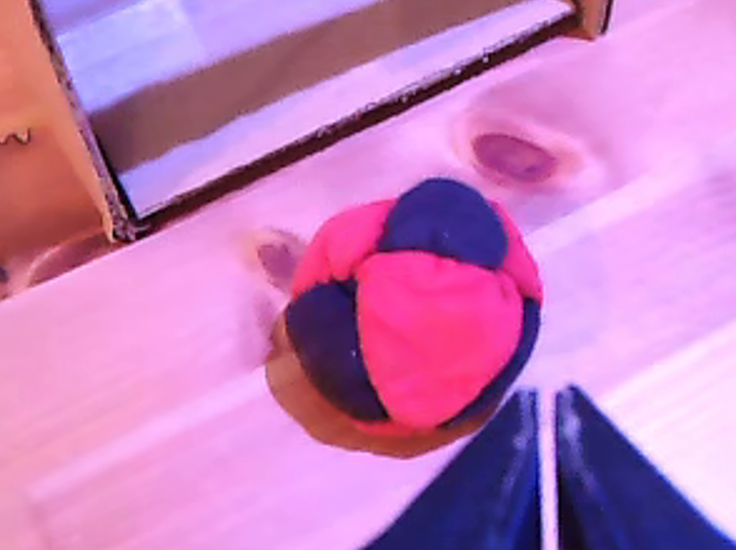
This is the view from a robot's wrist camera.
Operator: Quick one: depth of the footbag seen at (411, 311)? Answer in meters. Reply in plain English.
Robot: In this image, the depth of the footbag seen at (411, 311) is roughly 0.236 m.
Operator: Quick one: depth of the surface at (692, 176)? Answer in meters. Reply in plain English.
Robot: In this image, the depth of the surface at (692, 176) is roughly 0.295 m.
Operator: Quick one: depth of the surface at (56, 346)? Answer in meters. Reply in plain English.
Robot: In this image, the depth of the surface at (56, 346) is roughly 0.281 m.
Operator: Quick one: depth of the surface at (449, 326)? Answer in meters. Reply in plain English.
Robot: In this image, the depth of the surface at (449, 326) is roughly 0.237 m.
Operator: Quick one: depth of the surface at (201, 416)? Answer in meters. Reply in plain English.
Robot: In this image, the depth of the surface at (201, 416) is roughly 0.271 m.
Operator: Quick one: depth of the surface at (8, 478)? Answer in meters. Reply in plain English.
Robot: In this image, the depth of the surface at (8, 478) is roughly 0.267 m.
